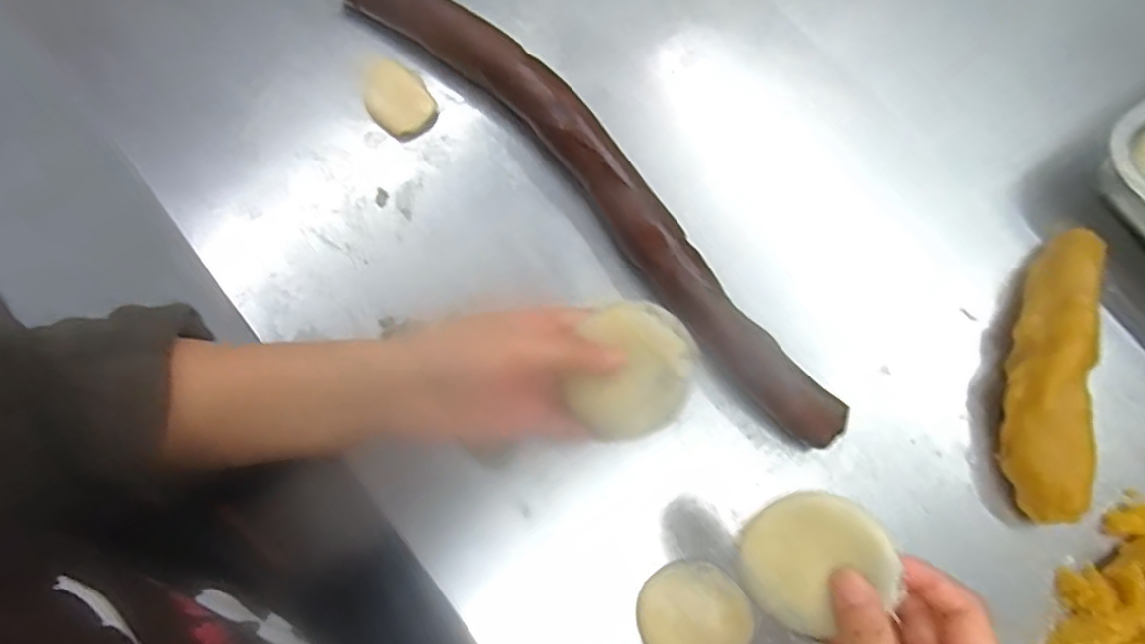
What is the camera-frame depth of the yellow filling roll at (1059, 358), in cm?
40.1
